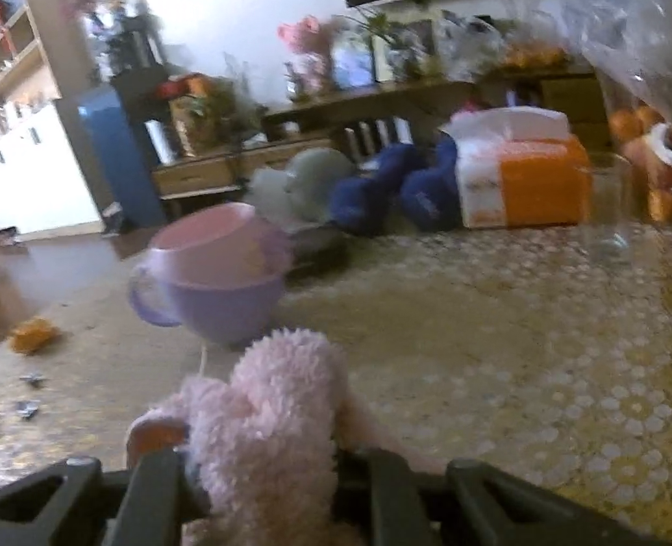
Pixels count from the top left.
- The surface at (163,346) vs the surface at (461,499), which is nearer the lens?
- The surface at (461,499)
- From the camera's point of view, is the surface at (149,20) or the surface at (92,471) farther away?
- The surface at (149,20)
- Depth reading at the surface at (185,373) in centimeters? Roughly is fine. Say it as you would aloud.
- Thirty-six centimetres
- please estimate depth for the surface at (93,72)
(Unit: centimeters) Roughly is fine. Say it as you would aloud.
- Two hundred sixty-two centimetres
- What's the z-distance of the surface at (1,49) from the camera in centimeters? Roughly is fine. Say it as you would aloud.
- Two hundred sixty-seven centimetres
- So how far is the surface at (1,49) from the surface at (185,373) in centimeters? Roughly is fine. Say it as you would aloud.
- Three hundred seventy-two centimetres
